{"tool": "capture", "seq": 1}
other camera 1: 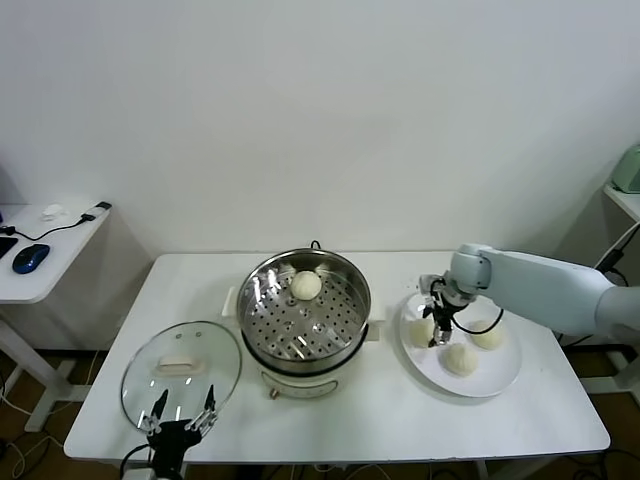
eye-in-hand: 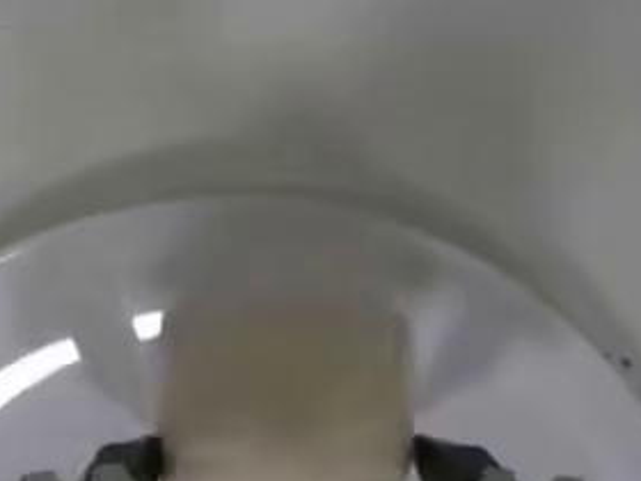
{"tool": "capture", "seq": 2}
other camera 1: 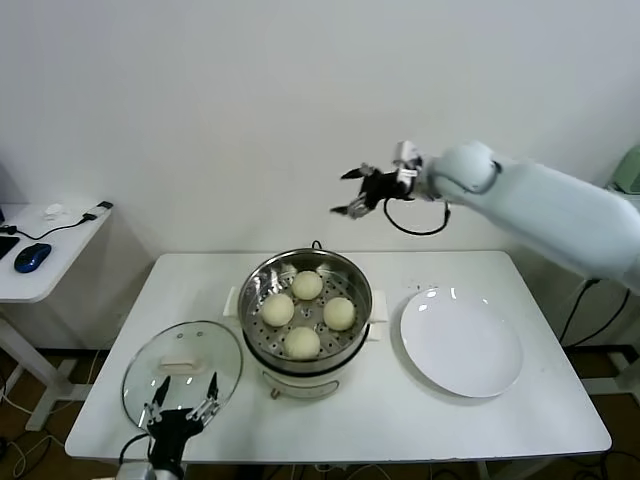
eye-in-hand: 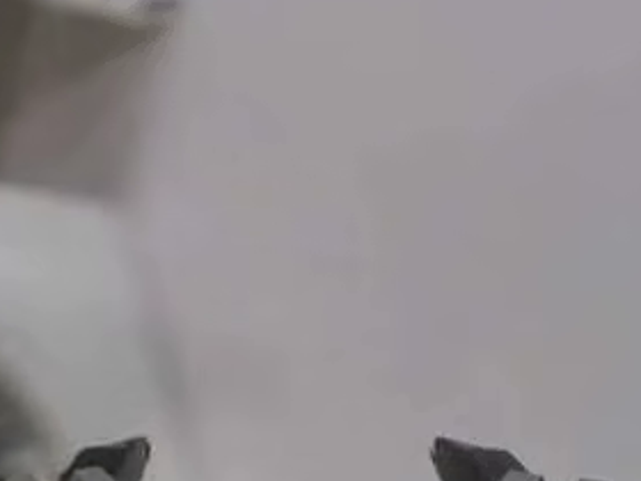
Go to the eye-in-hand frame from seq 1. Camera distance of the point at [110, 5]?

Around 24.2 centimeters.

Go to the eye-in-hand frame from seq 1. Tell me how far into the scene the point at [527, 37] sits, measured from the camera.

26.8 centimeters from the camera.

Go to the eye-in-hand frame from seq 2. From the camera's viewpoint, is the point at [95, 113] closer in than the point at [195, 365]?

nope

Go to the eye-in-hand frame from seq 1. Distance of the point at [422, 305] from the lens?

About 23.7 centimeters from the camera.

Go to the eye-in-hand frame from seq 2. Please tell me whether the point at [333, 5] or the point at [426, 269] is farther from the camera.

The point at [333, 5], I'd say.

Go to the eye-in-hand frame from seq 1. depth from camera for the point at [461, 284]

Looks like 23.7 centimeters.

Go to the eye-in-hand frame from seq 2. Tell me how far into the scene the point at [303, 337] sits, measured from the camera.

Its depth is about 56.8 centimeters.

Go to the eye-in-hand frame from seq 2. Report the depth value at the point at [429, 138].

Somewhere near 48.2 centimeters.

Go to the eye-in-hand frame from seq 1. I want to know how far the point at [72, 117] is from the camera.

Roughly 23.7 centimeters.

